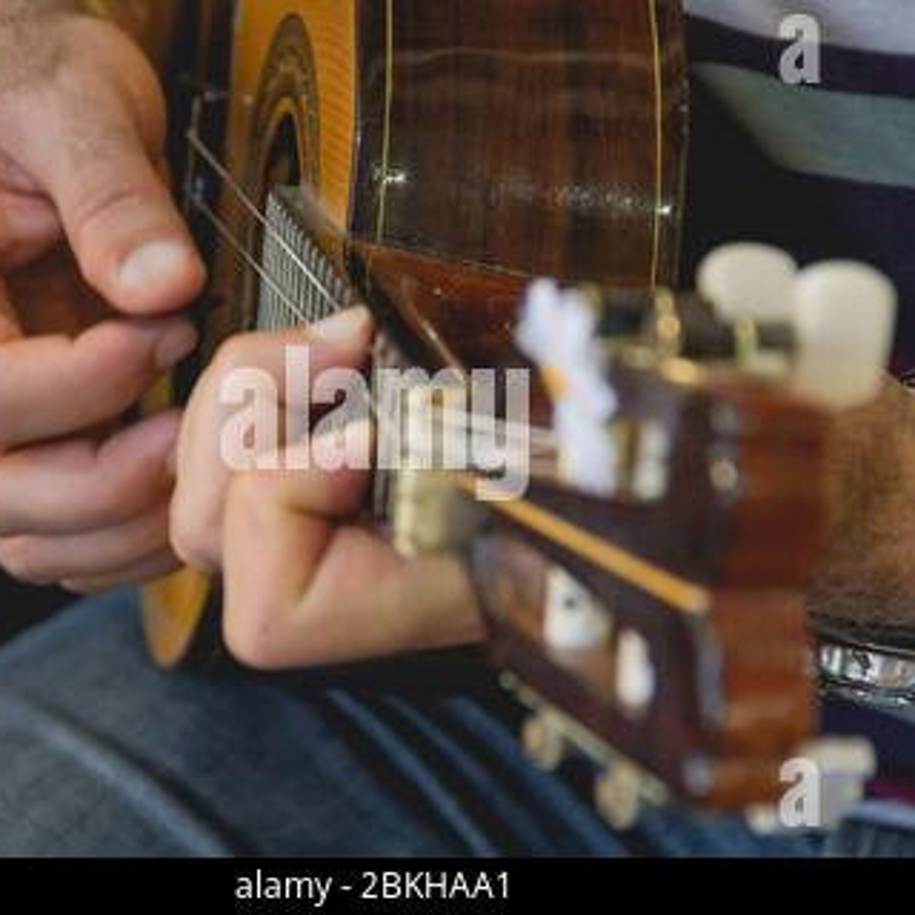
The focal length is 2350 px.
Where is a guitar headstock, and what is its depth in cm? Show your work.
Location: (661, 521)
Endpoints: (621, 819), (719, 253)
Span in pixels = sqrt((719 - 621)**2 + (819 - 253)**2) = 574 px
Actual span ~ 8.1 cm
Depth = focal length * actual span / span in pixels = 2350 * 8.1 / 574 = 33.2 cm
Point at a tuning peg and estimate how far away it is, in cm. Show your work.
Location: (842, 333)
Endpoints: (839, 407), (847, 261)
Span in pixels = sqrt((847 - 839)**2 + (407 - 261)**2) = 146 px
Actual span ~ 2.0 cm
Depth = focal length * actual span / span in pixels = 2350 * 2.0 / 146 = 32.2 cm
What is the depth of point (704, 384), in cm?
32.1
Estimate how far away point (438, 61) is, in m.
0.494
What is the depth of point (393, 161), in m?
0.486
